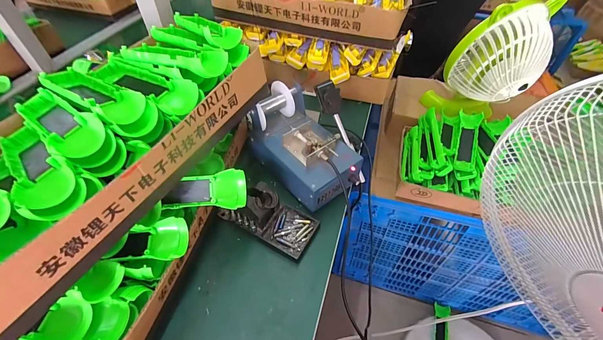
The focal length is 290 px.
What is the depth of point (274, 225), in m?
0.420
